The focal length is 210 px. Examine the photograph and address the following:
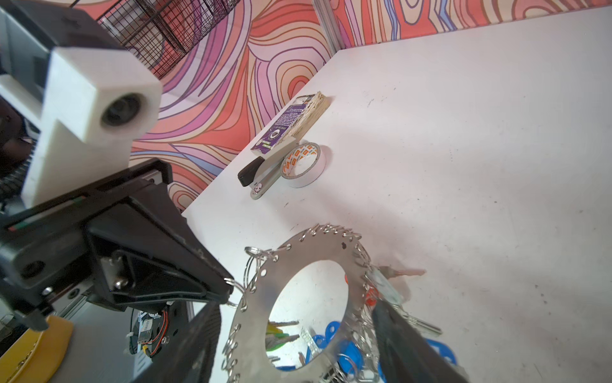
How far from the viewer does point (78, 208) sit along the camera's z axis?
0.113 metres

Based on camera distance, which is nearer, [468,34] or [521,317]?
[521,317]

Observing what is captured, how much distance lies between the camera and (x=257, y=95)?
0.673 meters

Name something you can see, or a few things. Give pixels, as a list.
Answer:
- large flat grey metal keyring [315,246]

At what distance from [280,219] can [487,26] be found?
19.59 inches

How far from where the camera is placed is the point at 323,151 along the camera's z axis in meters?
0.431

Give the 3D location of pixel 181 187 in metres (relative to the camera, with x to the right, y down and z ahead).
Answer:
(-0.342, -0.008, 0.654)

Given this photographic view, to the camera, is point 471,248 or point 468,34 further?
point 468,34

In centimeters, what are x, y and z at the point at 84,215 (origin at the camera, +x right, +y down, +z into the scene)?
(-10.9, 1.2, 11.1)

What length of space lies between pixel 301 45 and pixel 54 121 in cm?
73.6

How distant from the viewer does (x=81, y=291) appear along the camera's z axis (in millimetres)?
135

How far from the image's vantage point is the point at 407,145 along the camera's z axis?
327 mm

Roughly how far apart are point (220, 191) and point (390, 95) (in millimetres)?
452

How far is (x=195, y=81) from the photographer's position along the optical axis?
58.1 cm

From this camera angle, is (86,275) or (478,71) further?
(478,71)

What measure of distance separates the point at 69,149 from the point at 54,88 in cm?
3.4

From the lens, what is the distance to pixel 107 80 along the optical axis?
84 mm

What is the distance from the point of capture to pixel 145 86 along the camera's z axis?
0.097 meters
